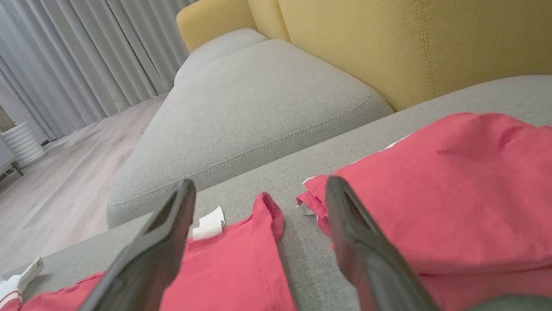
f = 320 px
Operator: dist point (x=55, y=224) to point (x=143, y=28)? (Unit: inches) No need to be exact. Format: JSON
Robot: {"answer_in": 98}
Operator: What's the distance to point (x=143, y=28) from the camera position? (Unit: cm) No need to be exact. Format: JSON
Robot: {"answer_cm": 326}
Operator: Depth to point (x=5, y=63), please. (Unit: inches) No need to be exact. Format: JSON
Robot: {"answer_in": 124}
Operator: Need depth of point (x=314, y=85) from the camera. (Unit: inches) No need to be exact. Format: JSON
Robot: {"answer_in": 25}
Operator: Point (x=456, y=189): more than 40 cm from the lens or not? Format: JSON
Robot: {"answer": false}
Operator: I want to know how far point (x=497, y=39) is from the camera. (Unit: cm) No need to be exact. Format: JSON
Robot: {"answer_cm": 47}
